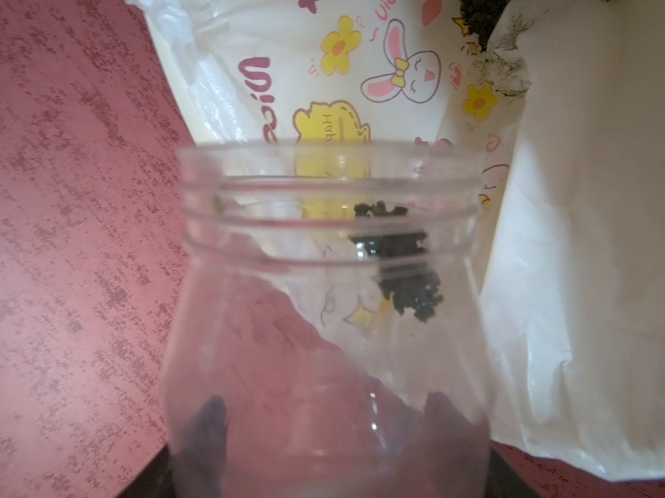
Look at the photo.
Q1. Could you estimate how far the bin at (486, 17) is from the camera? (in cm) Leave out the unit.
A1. 24.1

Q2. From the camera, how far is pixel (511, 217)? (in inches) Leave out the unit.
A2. 4.8

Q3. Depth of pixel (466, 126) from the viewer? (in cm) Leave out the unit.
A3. 26.1

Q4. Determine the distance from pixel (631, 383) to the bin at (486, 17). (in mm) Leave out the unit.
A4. 277

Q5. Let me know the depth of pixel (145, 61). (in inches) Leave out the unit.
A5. 14.7

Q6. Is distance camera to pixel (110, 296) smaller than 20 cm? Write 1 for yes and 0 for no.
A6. 0

